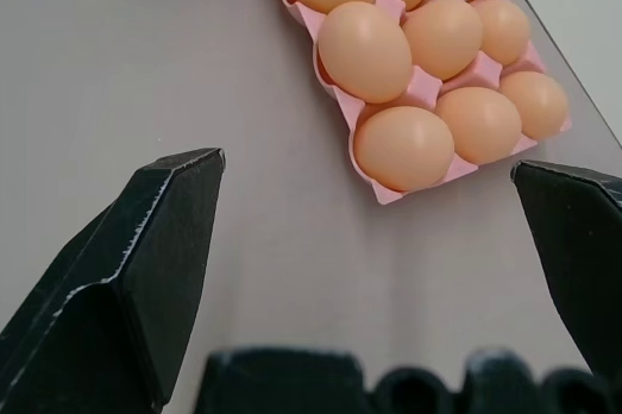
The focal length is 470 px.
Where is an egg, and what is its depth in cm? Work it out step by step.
Location: (403, 145)
Edge pixels: (353, 148), (453, 148)
Apparent size = 453 - 353 = 100 px
Actual size ≈ 4.4 cm
Distance from the camera = focal length × actual size / apparent size = 470 × 4.4 / 100 = 20.7 cm
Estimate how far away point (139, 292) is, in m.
0.060
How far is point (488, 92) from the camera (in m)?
0.233
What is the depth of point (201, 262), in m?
0.089
